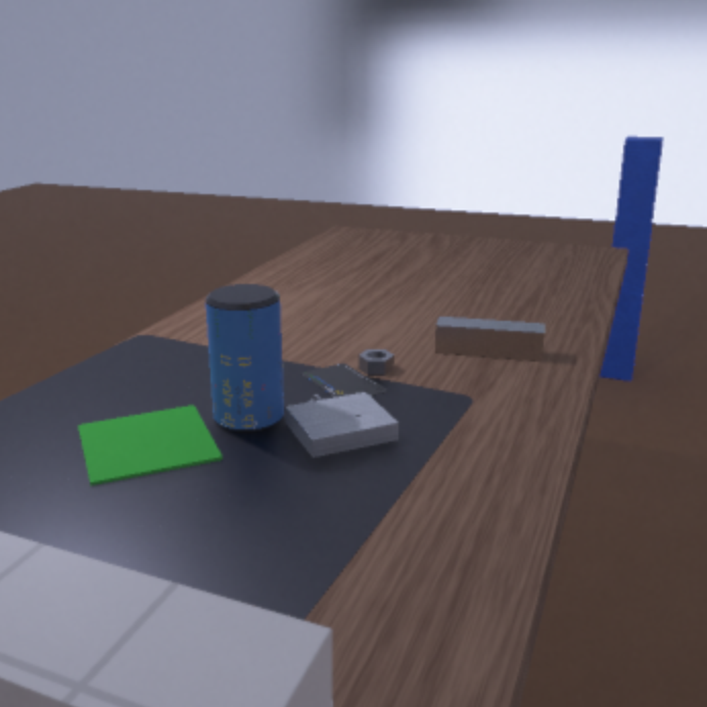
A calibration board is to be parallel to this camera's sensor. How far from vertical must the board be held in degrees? 22 degrees
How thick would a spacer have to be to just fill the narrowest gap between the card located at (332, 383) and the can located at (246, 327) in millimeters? 58 mm
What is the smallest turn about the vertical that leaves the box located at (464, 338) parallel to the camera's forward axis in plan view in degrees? 77 degrees
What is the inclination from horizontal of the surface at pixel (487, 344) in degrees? 90 degrees
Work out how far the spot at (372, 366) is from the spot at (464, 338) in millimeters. 117 mm
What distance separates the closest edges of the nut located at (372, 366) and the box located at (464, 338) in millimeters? 65 mm
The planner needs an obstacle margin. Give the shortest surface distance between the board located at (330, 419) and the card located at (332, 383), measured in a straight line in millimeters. 18 mm
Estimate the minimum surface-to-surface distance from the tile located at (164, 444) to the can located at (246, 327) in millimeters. 10 mm
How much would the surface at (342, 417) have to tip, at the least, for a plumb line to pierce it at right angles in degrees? 0 degrees
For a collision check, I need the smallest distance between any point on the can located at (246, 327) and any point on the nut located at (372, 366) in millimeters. 118 mm
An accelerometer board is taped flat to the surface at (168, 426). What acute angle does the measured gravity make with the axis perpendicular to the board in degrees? 0 degrees
